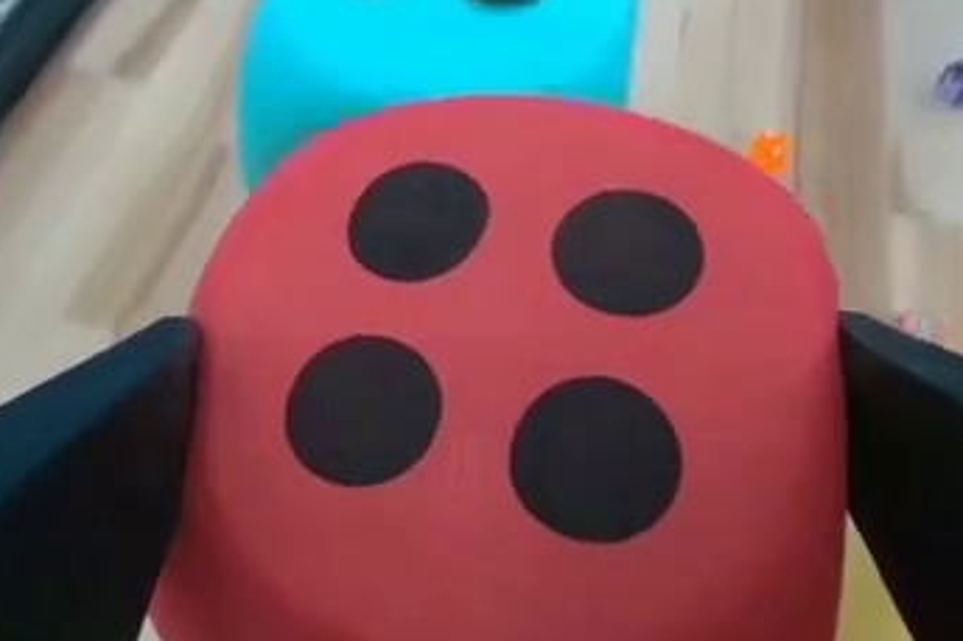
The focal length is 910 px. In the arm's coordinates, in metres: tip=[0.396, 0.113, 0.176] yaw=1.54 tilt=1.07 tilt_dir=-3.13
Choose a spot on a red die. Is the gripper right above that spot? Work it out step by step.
Red die: at (513, 384)
Where the gripper would land: (517, 350)
Offset right in the image ≈ -0.002 m
Offset up in the image ≈ -0.011 m
Image right, in the arm's axes = (cos(yaw), sin(yaw)) = (cos(1.54), sin(1.54)) = (0.031, 1.000)
Image up, in the arm's axes = (-sin(yaw), cos(yaw)) = (-1.000, 0.031)
Move = offset right × image right + offset up × image up = -0.002 × (0.031, 1.000) + (-0.011) × (-1.000, 0.031) = (0.011, -0.002) m
Target = tip + move = (0.396, 0.113) + (0.011, -0.002) = (0.407, 0.111) m
Distance to move = √(0.011² + (-0.002)²) = 0.011 m
Lined up (within 0.02 m)? 0.011 < 0.02, so yes
